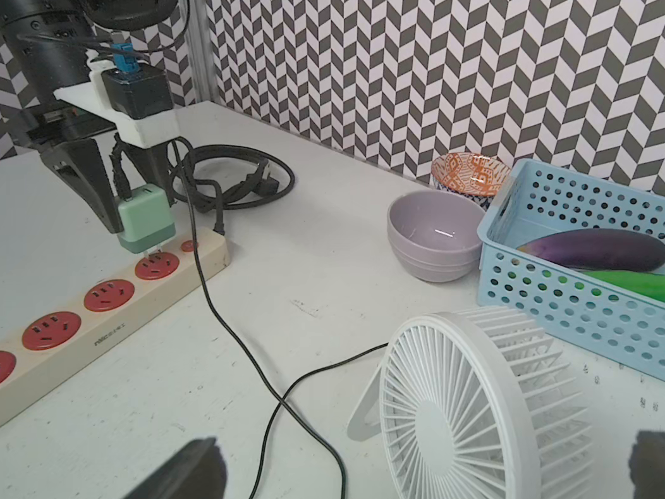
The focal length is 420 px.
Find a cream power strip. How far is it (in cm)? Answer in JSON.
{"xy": [112, 336], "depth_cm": 35.8}
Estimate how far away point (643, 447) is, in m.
0.085
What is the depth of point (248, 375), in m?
0.350
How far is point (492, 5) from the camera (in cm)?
52.2
